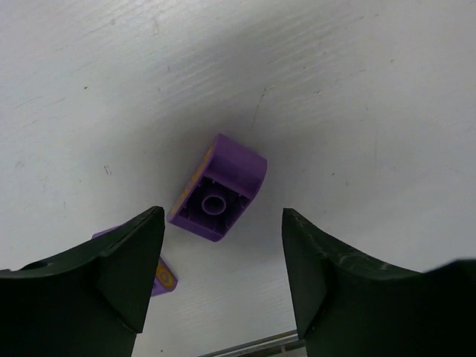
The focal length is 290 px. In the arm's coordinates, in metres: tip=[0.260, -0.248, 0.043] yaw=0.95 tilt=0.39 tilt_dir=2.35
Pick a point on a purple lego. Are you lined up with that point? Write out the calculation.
Purple lego: pixel (225, 182)
Where the gripper would land: (221, 203)
Error right in the image ≈ 0.003 m
Error up in the image ≈ 0.015 m
Image right, in the arm's axes = (cos(yaw), sin(yaw)) = (cos(0.95), sin(0.95)) = (0.582, 0.813)
Image up, in the arm's axes = (-sin(yaw), cos(yaw)) = (-0.813, 0.582)
Move = error right * image right + error up * image up = 0.003 * (0.582, 0.813) + 0.015 * (-0.813, 0.582) = (-0.010, 0.011) m
Goal = tip + move = (0.260, -0.248) + (-0.010, 0.011) = (0.250, -0.237) m
Length of the move = sqrt((-0.010)^2 + 0.011^2) = 0.015 m
Lined up (within 0.02 m)? 0.015 < 0.02, so yes
